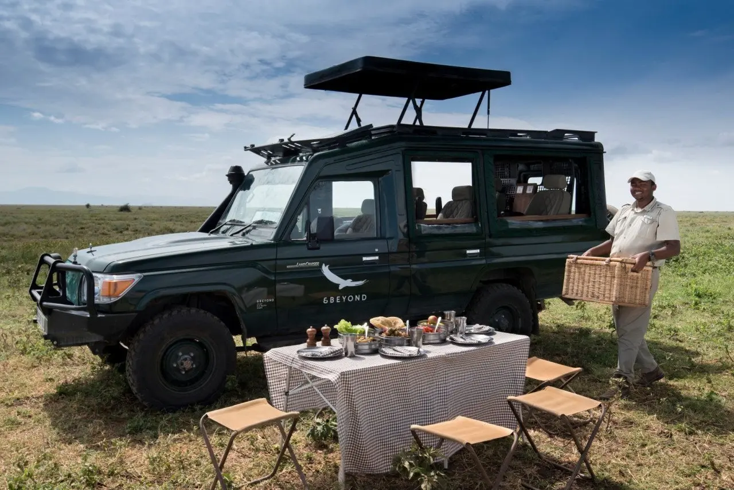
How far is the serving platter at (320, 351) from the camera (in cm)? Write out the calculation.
Opposite edges: (296, 353), (344, 351)
Real span ≈ 32.4 cm
Apparent span = sqrt((344 - 296)^2 + (353 - 351)^2) = 48 px
Focal length ≈ 650 px
Distance = focal length * real span / apparent span = 650 * 32.4 / 48 = 438.8 cm
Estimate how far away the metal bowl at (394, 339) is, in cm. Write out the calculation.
Opposite edges: (378, 338), (409, 341)
Real span ≈ 22.3 cm
Apparent span = sqrt((409 - 378)^2 + (341 - 338)^2) = 31 px
Distance = focal length * real span / apparent span = 650 * 22.3 / 31 = 467.6 cm
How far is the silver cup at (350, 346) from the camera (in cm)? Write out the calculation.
Opposite edges: (349, 333), (349, 357)
Real span ≈ 16.7 cm
Apparent span = 357 - 333 = 24 px
Distance = focal length * real span / apparent span = 650 * 16.7 / 24 = 452.3 cm
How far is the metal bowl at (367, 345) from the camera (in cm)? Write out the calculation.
Opposite edges: (355, 345), (379, 345)
Real span ≈ 16.9 cm
Apparent span = 379 - 355 = 24 px
Distance = focal length * real span / apparent span = 650 * 16.9 / 24 = 457.7 cm
